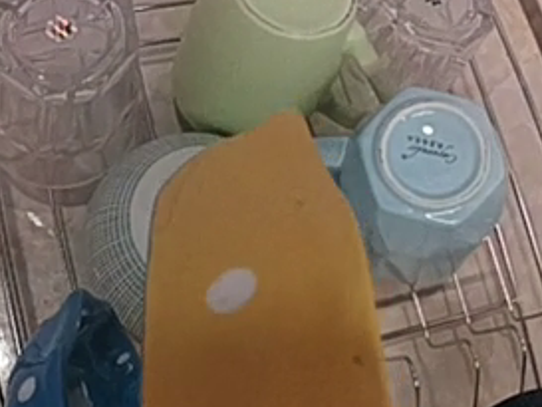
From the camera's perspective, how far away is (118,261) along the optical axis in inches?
12.23

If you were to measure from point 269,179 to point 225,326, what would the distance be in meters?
0.024

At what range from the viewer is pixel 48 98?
0.274 m

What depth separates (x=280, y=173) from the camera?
0.101 meters

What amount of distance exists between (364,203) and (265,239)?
0.207 m

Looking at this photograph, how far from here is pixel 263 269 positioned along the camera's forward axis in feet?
0.293

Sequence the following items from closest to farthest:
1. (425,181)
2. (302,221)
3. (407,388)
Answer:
1. (302,221)
2. (425,181)
3. (407,388)

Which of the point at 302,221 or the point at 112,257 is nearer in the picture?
the point at 302,221

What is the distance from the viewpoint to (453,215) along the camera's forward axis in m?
0.278

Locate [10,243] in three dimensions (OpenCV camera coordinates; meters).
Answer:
(-0.139, 0.019, 0.359)

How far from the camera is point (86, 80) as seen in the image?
0.279 metres

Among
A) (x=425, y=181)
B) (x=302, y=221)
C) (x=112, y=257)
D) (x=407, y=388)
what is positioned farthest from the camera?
(x=407, y=388)

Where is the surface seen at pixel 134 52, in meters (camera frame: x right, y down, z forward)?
(-0.057, -0.064, 0.288)

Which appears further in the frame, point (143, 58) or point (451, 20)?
point (143, 58)

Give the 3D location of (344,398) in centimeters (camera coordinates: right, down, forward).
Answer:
(0.8, 2.2, 7.7)

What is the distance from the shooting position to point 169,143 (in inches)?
13.02

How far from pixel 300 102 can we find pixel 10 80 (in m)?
0.134

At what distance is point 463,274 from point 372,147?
170 mm

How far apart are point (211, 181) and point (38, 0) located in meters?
0.215

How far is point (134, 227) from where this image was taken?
1.007 ft

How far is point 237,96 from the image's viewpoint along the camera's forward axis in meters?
0.329

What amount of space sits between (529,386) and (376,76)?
0.734 ft

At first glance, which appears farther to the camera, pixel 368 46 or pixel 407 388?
pixel 407 388
